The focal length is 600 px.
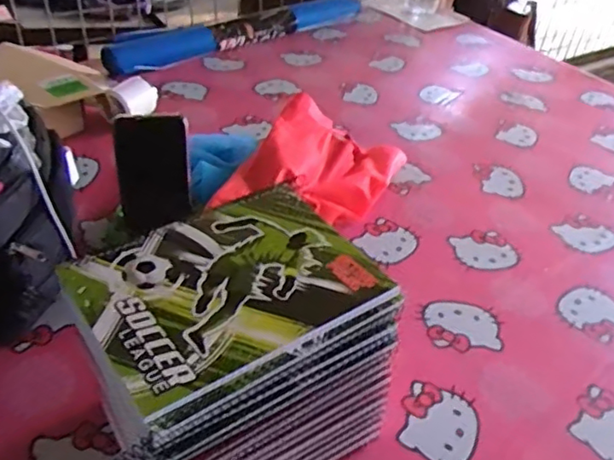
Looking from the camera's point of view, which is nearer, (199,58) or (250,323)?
(250,323)

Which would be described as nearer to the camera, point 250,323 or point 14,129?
point 250,323

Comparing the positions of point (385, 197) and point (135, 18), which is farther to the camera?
point (135, 18)

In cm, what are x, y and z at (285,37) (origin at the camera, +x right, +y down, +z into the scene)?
(-4.4, -39.3, 123.4)

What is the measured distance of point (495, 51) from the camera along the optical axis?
1.275 metres

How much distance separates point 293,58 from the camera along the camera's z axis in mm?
1163

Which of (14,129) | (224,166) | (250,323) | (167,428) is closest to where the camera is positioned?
(167,428)

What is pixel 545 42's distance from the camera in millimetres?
2022

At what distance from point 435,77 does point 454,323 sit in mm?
647

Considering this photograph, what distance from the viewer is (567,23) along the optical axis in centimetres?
206.2

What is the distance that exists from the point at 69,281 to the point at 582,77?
3.741 ft

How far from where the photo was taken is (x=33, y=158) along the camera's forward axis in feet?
1.946

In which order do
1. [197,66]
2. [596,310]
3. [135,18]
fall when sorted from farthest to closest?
[135,18], [197,66], [596,310]

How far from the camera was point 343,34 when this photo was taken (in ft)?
4.268

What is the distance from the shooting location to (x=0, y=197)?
544 millimetres

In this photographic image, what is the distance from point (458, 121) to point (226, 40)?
470mm

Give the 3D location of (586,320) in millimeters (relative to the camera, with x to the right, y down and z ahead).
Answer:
(313, 102, 678)

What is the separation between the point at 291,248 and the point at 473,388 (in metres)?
0.260

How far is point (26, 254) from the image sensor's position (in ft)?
1.789

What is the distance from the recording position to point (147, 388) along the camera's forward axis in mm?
357

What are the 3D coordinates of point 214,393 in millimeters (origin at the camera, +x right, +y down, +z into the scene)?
(-56, 99, 365)

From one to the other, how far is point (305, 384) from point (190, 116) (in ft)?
2.168

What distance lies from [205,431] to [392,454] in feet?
0.717
